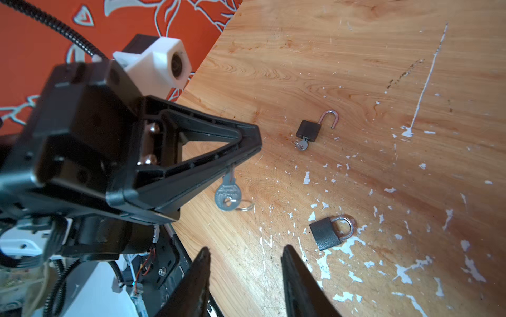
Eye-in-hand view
Question: If the robot exchanged the positions of the small metal key at (227, 196) and the padlock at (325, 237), would the small metal key at (227, 196) appear on the right or left of the padlock?
Answer: Right.

Question: If the next step is grabbing the padlock, which way, right or left in the camera image, should the gripper head?
Answer: Right.

Question: Cutting a taut straight cable from the camera to each object, which object, the small metal key at (227, 196) or the padlock, gets the longer cable?
Answer: The padlock.

Question: Does `assert z(the small metal key at (227, 196)) >= z(the padlock)` pass, with z the distance along the camera's optical axis?
Answer: No.

